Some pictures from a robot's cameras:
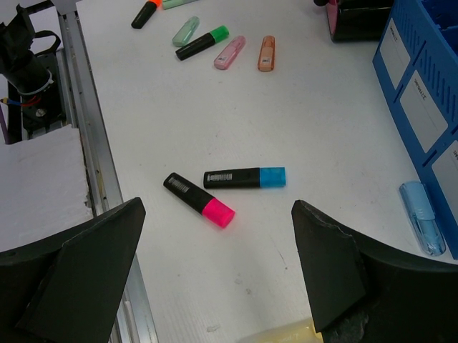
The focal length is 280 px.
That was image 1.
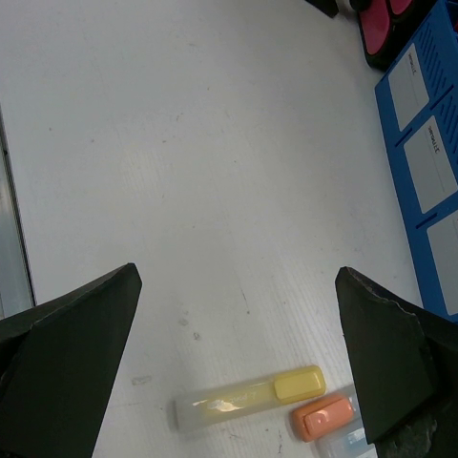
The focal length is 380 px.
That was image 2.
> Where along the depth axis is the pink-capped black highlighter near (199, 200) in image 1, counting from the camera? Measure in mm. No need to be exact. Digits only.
346
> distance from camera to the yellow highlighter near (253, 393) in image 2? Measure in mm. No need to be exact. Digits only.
284
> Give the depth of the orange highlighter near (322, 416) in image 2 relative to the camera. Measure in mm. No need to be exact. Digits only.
282
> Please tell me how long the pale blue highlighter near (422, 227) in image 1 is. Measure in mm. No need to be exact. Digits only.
85
